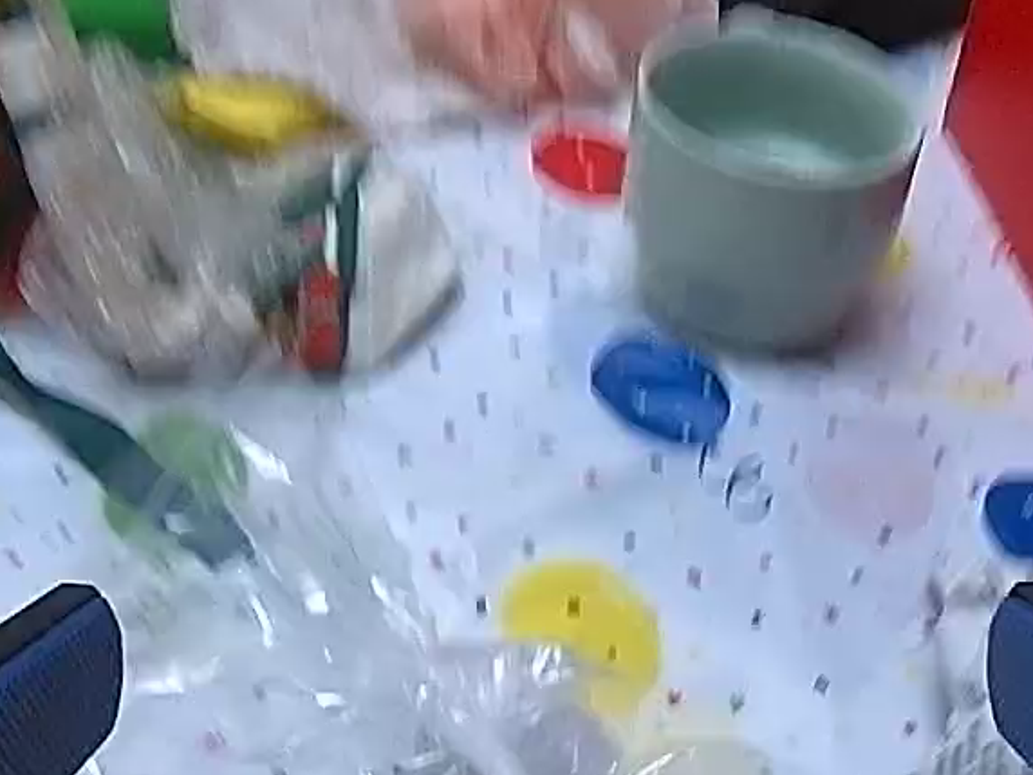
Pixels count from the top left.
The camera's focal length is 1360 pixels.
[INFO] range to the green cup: 39 cm
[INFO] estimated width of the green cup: 8 cm
